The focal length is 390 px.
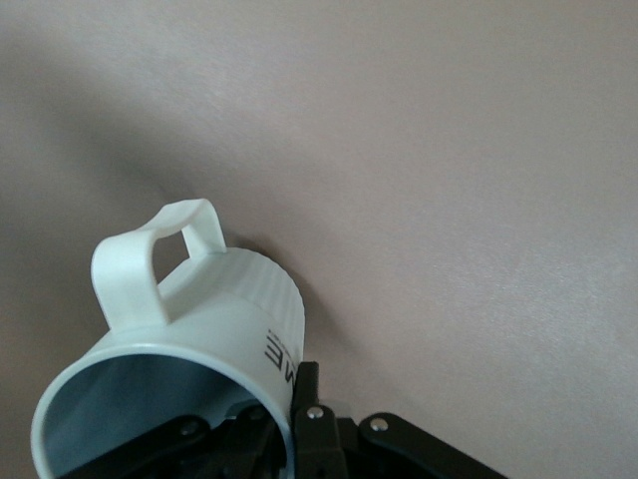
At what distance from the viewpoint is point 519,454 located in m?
0.212

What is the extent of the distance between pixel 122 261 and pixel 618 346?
24.1 centimetres

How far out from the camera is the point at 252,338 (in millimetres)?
129

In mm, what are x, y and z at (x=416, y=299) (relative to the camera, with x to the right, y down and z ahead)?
(52, 32, 213)

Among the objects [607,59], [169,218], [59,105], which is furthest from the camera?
[59,105]

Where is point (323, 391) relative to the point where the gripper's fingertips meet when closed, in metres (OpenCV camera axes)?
(0.012, 0.026, 0.056)

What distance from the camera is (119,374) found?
0.155 m

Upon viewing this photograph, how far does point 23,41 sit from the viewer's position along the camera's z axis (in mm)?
225

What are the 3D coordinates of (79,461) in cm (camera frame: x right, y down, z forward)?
(-8.4, 7.6, 13.2)

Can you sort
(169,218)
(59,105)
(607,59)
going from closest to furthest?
(169,218), (607,59), (59,105)

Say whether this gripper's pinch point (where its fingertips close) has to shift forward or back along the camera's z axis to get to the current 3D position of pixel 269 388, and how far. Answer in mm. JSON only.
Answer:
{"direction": "back", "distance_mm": 46}

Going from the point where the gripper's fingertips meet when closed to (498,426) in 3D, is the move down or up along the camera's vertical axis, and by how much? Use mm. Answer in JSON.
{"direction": "down", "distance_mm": 43}

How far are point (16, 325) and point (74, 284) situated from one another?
0.047 metres

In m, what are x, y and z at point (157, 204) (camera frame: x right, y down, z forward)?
(-0.095, -0.021, 0.223)

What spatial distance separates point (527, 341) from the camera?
20.9 cm

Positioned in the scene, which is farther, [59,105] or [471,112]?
[59,105]

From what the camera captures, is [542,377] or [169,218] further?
[542,377]

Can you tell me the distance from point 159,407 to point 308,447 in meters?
0.108

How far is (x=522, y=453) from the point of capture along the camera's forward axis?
212mm

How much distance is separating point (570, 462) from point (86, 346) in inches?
11.25

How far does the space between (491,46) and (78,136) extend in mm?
238

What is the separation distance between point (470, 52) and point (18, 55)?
0.259m

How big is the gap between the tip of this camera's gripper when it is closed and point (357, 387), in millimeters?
67

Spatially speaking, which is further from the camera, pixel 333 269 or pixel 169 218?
pixel 333 269

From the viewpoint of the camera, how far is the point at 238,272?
166 millimetres

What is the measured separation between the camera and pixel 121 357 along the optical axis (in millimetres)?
155

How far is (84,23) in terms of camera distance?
0.222 meters
